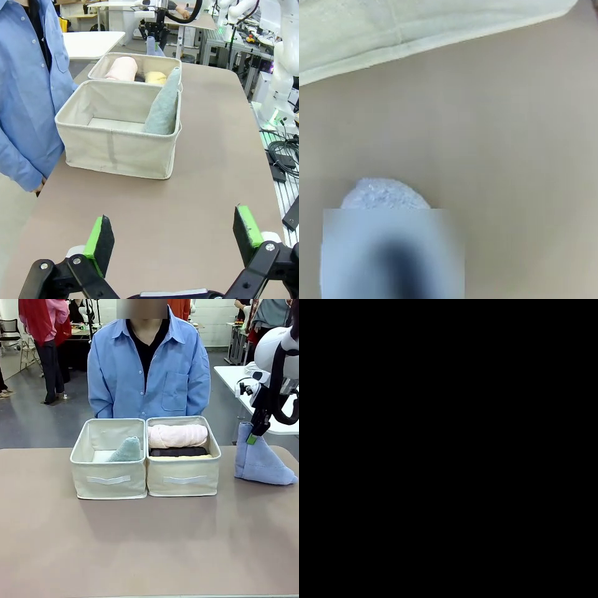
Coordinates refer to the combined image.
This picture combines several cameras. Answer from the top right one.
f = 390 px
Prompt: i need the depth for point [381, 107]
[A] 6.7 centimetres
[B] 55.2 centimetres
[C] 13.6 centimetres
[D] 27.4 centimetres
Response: [D] 27.4 centimetres

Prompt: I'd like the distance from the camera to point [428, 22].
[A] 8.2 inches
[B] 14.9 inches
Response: [A] 8.2 inches

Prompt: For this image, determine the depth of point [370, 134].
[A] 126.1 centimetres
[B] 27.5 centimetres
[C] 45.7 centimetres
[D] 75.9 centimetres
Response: [B] 27.5 centimetres

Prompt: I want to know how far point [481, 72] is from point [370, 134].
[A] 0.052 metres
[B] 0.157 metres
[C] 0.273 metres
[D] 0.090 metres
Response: [D] 0.090 metres

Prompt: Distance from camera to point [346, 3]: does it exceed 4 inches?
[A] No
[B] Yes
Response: [B] Yes

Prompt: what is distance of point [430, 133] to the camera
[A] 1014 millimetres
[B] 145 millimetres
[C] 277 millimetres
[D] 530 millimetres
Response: [C] 277 millimetres

